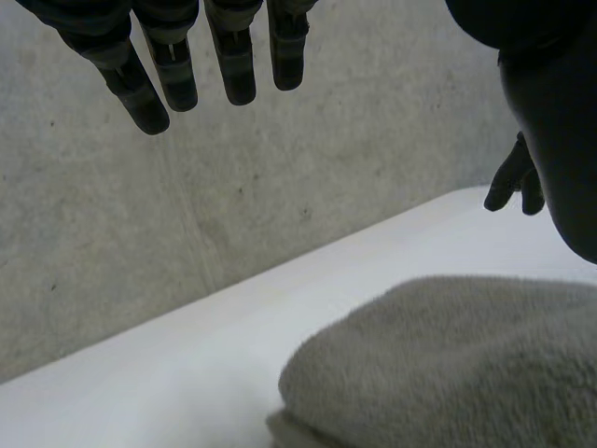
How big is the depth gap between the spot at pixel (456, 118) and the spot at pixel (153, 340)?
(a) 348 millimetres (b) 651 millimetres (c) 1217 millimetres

(a) 348 millimetres

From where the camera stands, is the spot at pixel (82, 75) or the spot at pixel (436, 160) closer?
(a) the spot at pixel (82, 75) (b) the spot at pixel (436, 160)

(a) the spot at pixel (82, 75)

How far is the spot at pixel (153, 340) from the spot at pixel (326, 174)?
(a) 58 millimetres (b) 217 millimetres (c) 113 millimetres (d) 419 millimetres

(d) 419 millimetres

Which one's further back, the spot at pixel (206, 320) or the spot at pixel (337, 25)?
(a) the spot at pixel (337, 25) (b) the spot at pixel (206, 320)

(a) the spot at pixel (337, 25)

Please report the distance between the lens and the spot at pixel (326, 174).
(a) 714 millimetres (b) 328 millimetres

(a) 714 millimetres

